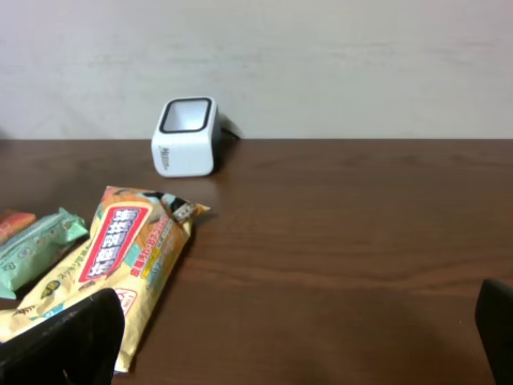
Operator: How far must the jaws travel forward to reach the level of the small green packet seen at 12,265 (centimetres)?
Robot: 18.8cm
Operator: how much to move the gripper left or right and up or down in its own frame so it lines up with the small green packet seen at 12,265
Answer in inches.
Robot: left by 10.3in, down by 4.9in
